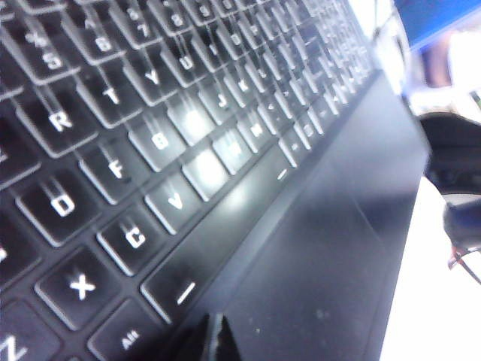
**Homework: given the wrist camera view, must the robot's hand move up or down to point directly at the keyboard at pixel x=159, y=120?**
Up.

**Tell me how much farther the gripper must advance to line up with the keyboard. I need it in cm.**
~4.2 cm.

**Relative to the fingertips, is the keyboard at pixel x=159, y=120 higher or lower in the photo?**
Higher.

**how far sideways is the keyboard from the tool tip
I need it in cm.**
Left by 2.0 cm.

